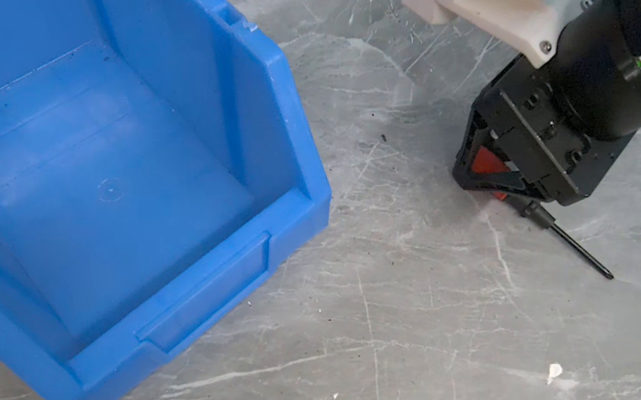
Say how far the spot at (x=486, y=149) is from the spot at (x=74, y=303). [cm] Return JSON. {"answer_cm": 24.9}
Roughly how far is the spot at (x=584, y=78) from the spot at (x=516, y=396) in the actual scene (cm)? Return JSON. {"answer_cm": 15.5}
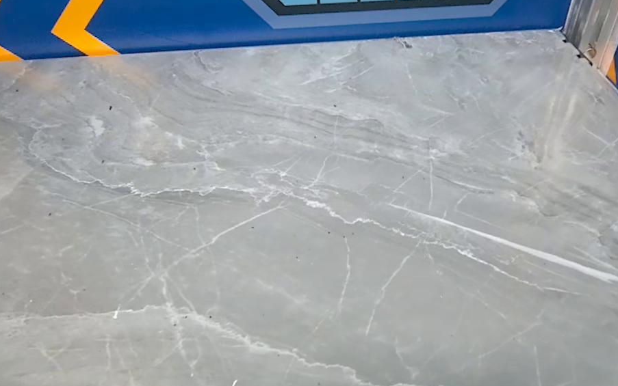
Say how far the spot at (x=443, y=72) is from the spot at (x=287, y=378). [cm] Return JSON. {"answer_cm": 25.3}
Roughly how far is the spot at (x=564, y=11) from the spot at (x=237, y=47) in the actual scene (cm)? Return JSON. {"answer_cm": 30.5}
